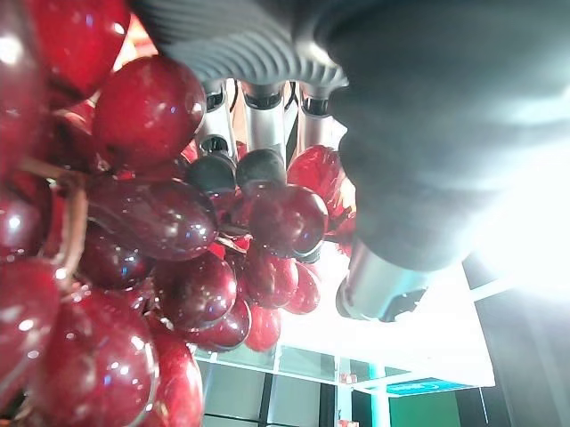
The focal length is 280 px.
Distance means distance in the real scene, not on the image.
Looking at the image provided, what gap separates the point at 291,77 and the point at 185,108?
2.9 centimetres

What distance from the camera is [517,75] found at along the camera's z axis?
35 mm

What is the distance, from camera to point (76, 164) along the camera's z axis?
0.07 metres

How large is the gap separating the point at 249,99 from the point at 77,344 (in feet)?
0.32

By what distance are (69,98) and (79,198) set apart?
2.3 centimetres

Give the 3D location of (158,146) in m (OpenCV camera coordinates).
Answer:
(-0.034, -0.021, 0.072)

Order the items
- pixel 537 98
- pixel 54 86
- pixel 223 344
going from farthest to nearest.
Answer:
pixel 223 344 → pixel 54 86 → pixel 537 98

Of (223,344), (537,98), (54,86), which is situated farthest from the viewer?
(223,344)

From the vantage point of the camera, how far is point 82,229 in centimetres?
6.6

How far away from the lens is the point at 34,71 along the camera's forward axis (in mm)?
53

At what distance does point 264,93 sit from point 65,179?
70 millimetres

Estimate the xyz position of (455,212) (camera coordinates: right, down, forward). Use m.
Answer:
(0.030, -0.003, 0.051)

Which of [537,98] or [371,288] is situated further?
[371,288]

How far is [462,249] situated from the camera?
0.188 ft

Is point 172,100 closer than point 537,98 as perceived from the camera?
No

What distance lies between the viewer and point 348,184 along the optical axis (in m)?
0.10

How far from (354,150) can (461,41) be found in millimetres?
23

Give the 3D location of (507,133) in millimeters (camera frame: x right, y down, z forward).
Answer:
(31, -14, 40)

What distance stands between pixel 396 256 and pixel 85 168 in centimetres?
8.1

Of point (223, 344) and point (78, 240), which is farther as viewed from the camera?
point (223, 344)

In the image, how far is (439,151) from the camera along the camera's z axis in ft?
0.15

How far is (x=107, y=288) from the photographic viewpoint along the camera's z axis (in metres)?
0.07

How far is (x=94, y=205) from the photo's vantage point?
0.07 m
